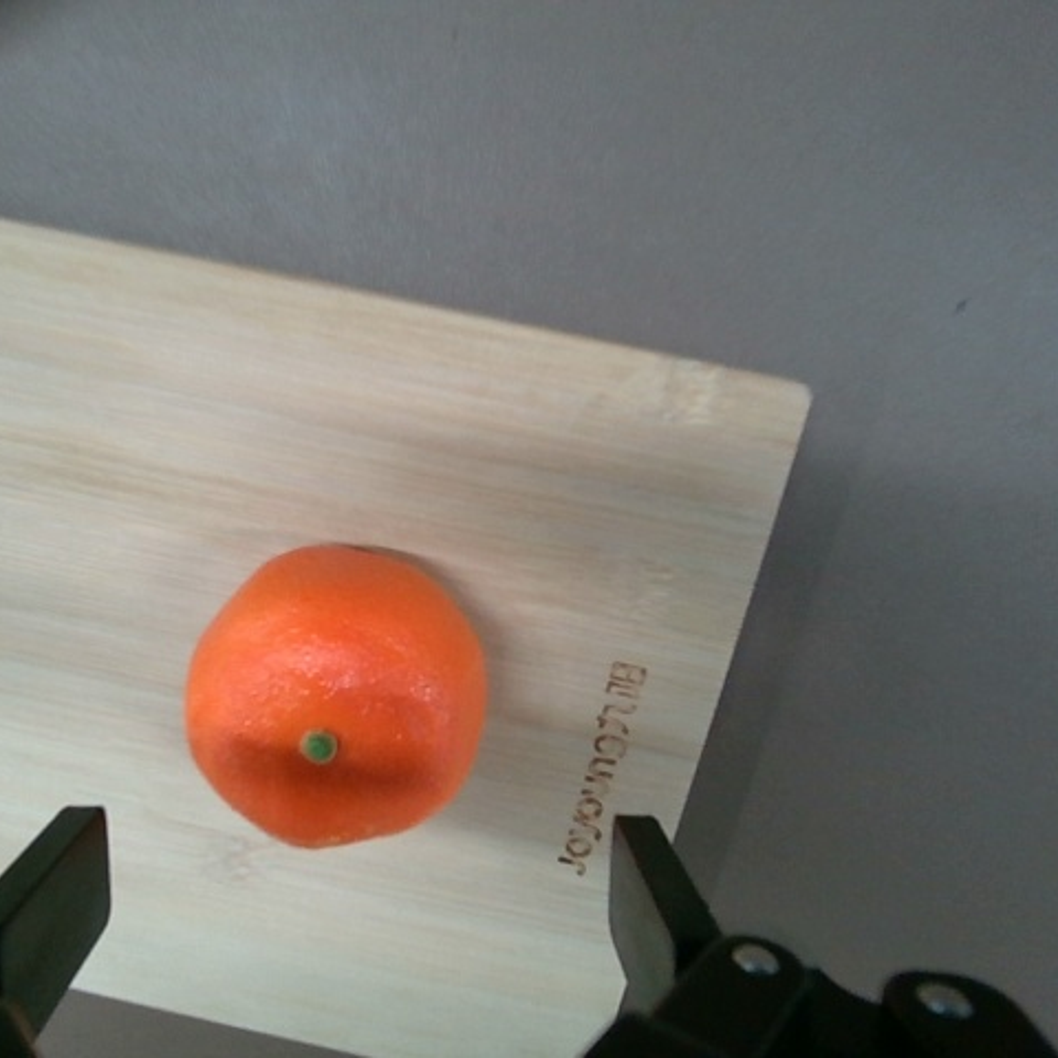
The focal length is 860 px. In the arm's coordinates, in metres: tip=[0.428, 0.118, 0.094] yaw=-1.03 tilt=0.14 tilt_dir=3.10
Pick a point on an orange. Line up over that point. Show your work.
Orange: at (336, 673)
Going straight down, the gripper lands at: (380, 781)
Offset right in the image ~ -0.010 m
Offset up in the image ~ 0.027 m
Image right, in the arm's axes = (cos(yaw), sin(yaw)) = (cos(-1.03), sin(-1.03)) = (0.515, -0.857)
Image up, in the arm's axes = (-sin(yaw), cos(yaw)) = (0.857, 0.515)
Move = offset right * image right + offset up * image up = -0.010 * (0.515, -0.857) + 0.027 * (0.857, 0.515) = (0.018, 0.022) m
Goal = tip + move = (0.428, 0.118) + (0.018, 0.022) = (0.446, 0.140) m
Length of the move = sqrt(0.018**2 + 0.022**2) = 0.028 m
Lined up to begin with (within 0.02 m)? 0.028 >= 0.02, so no
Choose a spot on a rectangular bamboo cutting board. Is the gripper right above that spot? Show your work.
Rectangular bamboo cutting board: at (95, 428)
Going straight down, the gripper lands at: (380, 781)
Offset right in the image ~ -0.084 m
Offset up in the image ~ 0.078 m
Image right, in the arm's axes = (cos(yaw), sin(yaw)) = (cos(-1.03), sin(-1.03)) = (0.515, -0.857)
Image up, in the arm's axes = (-sin(yaw), cos(yaw)) = (0.857, 0.515)
Move = offset right * image right + offset up * image up = -0.084 * (0.515, -0.857) + 0.078 * (0.857, 0.515) = (0.024, 0.112) m
Goal = tip + move = (0.428, 0.118) + (0.024, 0.112) = (0.452, 0.230) m
Length of the move = sqrt(0.024**2 + 0.112**2) = 0.115 m
Lined up (within 0.02 m)? 0.115 >= 0.02, so no
